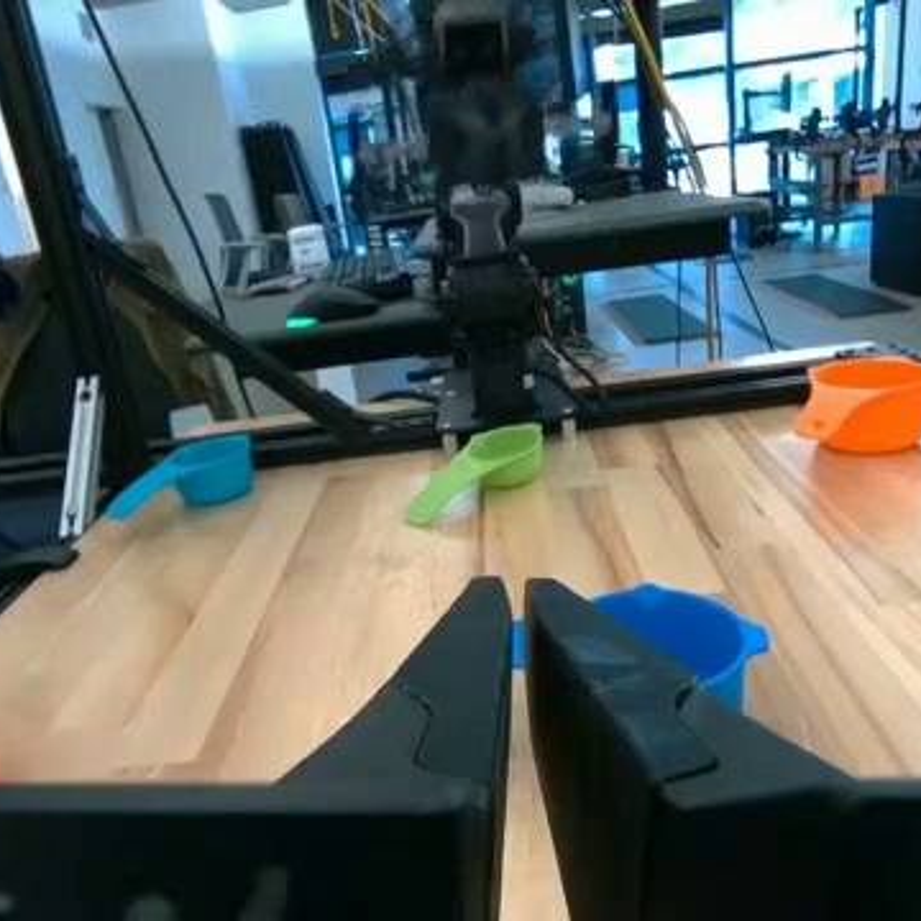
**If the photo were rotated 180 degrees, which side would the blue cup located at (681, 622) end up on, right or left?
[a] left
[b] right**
[a]

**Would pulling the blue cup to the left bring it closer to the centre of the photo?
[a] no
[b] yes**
[b]

